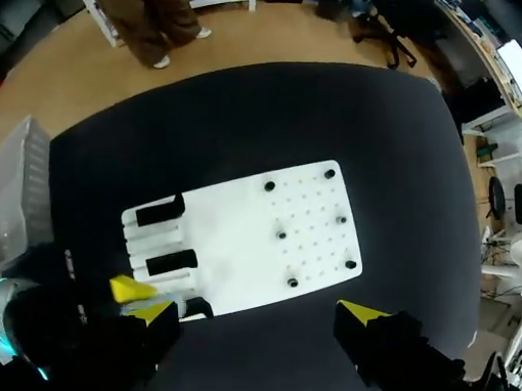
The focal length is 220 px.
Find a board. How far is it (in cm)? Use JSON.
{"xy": [259, 235], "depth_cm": 25.9}
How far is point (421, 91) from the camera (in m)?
0.304
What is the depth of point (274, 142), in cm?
27.0
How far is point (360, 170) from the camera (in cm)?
28.0
